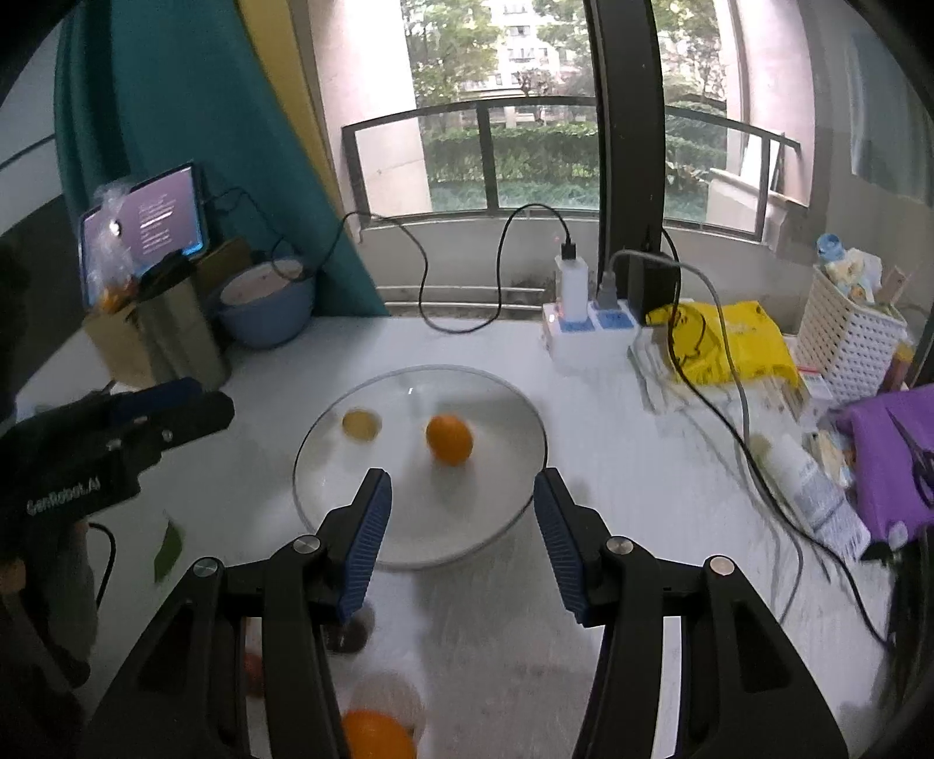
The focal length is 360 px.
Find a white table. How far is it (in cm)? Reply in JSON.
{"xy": [614, 468], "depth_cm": 23.3}
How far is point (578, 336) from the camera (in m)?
0.33
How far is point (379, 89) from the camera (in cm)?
137.9
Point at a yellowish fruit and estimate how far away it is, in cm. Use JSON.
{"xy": [362, 425], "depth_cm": 26.7}
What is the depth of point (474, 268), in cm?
185.7
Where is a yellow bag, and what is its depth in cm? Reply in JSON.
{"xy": [734, 343], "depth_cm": 22.5}
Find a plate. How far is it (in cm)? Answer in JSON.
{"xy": [495, 513], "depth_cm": 20.9}
